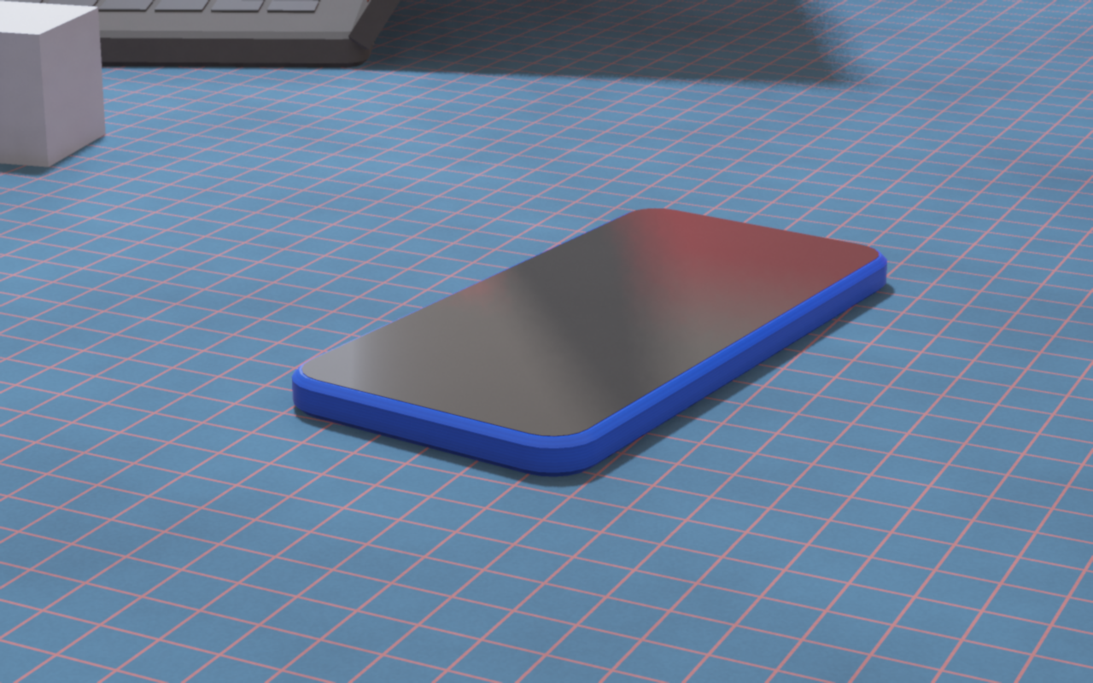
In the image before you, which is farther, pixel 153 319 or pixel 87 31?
pixel 87 31

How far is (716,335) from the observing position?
0.49 meters

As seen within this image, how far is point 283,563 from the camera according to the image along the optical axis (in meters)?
0.40

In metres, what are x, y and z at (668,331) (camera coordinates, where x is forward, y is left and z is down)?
(0.488, -0.026, -0.002)

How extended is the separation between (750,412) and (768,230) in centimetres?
10.0

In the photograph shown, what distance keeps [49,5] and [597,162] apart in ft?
0.54

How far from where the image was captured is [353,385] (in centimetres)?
45.7

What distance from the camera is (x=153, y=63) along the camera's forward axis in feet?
2.46

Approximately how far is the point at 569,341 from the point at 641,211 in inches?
3.84

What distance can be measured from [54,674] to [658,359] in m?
0.16

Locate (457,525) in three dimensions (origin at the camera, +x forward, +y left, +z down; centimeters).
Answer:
(41.5, 1.6, 3.3)

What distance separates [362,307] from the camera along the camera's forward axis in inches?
20.75

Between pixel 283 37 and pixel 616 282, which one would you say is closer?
pixel 616 282

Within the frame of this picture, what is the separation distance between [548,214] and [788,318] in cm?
11.4

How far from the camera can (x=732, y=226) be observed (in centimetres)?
56.0

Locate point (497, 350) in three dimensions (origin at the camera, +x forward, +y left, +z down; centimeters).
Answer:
(47.7, 1.0, 0.2)

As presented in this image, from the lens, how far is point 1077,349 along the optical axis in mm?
503

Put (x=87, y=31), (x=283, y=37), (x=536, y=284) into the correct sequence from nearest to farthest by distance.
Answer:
(x=536, y=284)
(x=87, y=31)
(x=283, y=37)

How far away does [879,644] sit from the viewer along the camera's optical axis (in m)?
0.37

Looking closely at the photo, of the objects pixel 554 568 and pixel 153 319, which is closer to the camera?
pixel 554 568

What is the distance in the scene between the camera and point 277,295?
0.54 metres

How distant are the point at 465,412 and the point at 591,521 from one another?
4.1 centimetres

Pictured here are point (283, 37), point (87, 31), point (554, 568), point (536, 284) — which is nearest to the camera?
point (554, 568)
